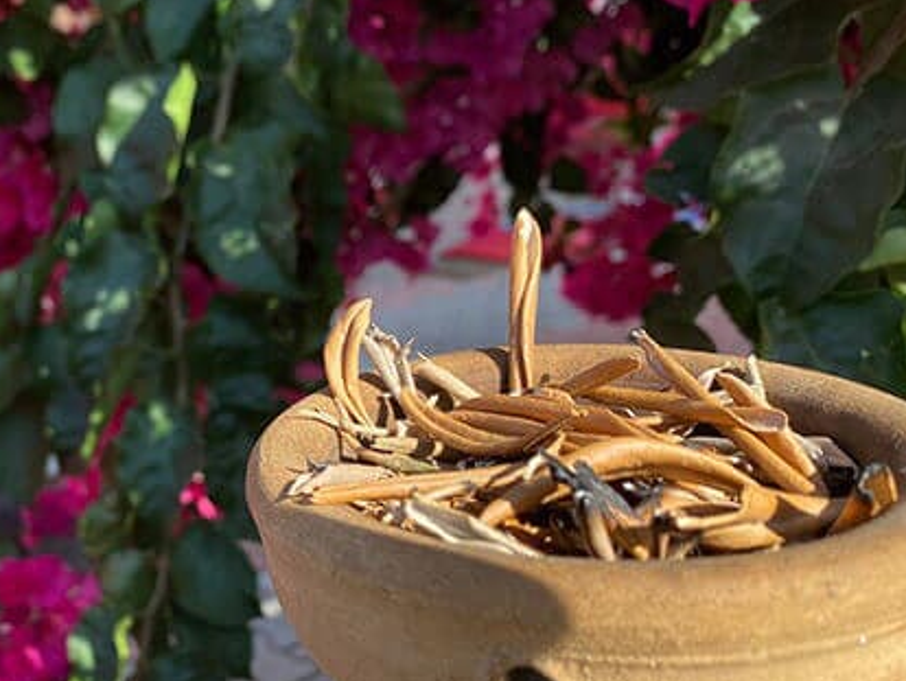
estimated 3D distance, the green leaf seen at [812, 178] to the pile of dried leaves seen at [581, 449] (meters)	0.164
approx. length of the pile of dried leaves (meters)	0.108
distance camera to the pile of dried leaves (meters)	0.346
